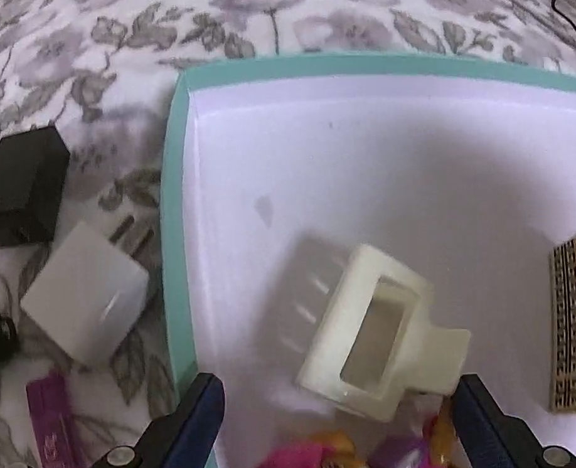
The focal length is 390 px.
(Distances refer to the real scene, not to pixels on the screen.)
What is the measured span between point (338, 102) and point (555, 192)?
0.423 feet

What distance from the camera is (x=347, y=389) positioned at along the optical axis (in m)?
0.106

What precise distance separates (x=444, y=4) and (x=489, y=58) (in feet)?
0.232

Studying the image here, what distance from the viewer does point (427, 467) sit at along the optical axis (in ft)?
0.325

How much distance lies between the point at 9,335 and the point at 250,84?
0.521ft

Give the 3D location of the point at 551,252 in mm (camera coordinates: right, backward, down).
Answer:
(129, -159, 6)

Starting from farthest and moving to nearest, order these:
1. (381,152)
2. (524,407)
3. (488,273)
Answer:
1. (381,152)
2. (488,273)
3. (524,407)

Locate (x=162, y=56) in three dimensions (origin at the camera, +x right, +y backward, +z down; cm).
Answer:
(-7.8, -21.0, -10.9)

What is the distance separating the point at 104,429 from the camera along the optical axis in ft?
0.414

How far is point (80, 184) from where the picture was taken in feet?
0.566

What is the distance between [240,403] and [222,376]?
0.039 feet

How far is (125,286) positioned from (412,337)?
3.93 inches

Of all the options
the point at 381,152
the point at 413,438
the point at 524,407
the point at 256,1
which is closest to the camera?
the point at 413,438

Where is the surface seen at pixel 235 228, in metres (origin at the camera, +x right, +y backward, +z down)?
(-0.022, -0.159, -0.002)

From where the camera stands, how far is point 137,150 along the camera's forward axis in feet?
0.592

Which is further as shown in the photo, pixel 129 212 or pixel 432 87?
pixel 432 87

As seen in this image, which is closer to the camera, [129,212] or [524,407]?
[524,407]

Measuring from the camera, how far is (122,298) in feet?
0.415

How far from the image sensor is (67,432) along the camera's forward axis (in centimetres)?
11.8

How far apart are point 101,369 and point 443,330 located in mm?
131

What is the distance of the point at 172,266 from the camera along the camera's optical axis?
0.125 metres

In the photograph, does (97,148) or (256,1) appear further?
(256,1)

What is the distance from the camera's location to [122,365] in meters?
0.137
